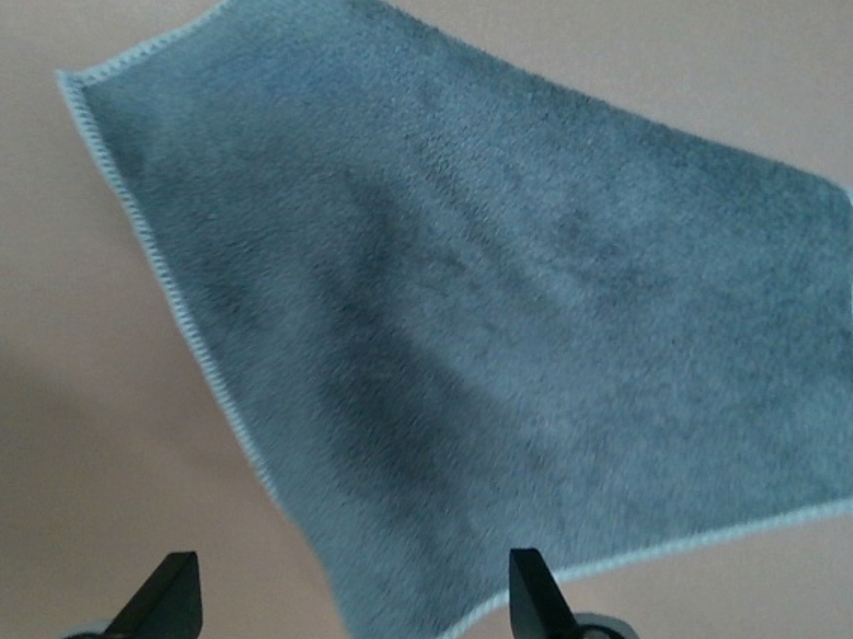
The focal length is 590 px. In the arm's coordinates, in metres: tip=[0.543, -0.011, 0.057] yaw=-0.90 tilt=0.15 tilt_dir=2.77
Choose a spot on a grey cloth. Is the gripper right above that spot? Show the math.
Grey cloth: pixel (493, 314)
Where the gripper would land: (386, 477)
Offset right in the picture ≈ 0.040 m
Offset up in the picture ≈ 0.063 m
Picture right, in the arm's axes = (cos(yaw), sin(yaw)) = (cos(-0.90), sin(-0.90)) = (0.622, -0.783)
Picture up, in the arm's axes = (-sin(yaw), cos(yaw)) = (0.783, 0.622)
Move = offset right × picture right + offset up × picture up = 0.040 × (0.622, -0.783) + 0.063 × (0.783, 0.622) = (0.074, 0.008) m
New position = tip + move = (0.543, -0.011) + (0.074, 0.008) = (0.617, -0.003) m
Length of the move = √(0.074² + 0.008²) = 0.074 m
Lined up (within 0.02 m)? 0.074 ≥ 0.02, so no
